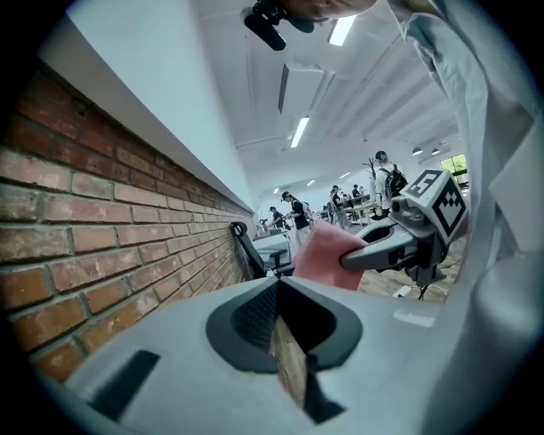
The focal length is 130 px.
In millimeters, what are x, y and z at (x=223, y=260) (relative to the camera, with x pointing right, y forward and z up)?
(-368, 871, -335)

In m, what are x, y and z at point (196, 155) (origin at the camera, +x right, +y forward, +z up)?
(-0.342, 0.486, 0.263)

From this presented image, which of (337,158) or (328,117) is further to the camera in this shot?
(337,158)

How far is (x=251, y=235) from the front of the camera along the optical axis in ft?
8.468

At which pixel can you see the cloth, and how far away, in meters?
(321, 252), 0.172 meters

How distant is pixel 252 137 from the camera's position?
2747 mm

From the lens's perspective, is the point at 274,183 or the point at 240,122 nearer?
the point at 240,122

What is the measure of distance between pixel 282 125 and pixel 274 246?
2.665 meters

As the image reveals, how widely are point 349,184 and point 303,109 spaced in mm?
3828

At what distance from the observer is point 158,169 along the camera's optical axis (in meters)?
0.396

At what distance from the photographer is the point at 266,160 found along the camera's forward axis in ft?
12.775

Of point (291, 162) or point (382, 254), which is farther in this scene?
point (291, 162)

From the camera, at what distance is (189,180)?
652 mm

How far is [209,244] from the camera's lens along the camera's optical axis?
729 mm

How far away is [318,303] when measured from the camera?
2.51 inches

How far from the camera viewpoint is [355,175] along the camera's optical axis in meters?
4.524

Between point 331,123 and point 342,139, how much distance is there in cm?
115.6

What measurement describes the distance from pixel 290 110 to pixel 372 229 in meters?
2.569
